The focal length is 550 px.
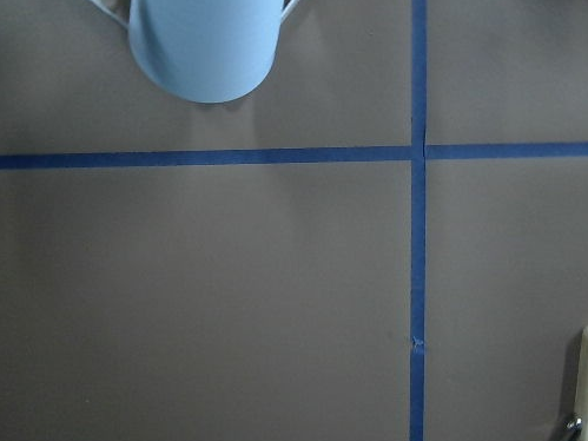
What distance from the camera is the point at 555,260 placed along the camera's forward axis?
38.6 centimetres

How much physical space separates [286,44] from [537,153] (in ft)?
0.611

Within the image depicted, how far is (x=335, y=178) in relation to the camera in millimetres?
379

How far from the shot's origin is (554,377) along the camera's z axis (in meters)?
0.395

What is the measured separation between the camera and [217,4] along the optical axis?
0.220 meters

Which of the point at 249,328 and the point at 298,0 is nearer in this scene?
the point at 298,0

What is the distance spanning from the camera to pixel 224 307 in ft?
1.280

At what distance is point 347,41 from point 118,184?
18.5cm

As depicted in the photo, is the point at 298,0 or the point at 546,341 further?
the point at 546,341

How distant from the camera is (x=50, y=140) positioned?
14.82 inches

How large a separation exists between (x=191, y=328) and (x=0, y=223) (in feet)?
0.505

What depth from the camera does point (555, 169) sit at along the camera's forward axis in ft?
1.242

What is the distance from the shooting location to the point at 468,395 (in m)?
0.397

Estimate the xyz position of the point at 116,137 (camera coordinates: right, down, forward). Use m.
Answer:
(-0.123, -0.058, 0.376)

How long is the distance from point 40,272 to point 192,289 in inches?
4.30

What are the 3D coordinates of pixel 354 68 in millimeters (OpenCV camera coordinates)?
(41, -102, 371)

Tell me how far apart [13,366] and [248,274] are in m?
0.185

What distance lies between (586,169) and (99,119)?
0.335m

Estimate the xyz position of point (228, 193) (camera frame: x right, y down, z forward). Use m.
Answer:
(-0.046, -0.019, 0.381)

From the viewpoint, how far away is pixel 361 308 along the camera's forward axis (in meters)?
0.390
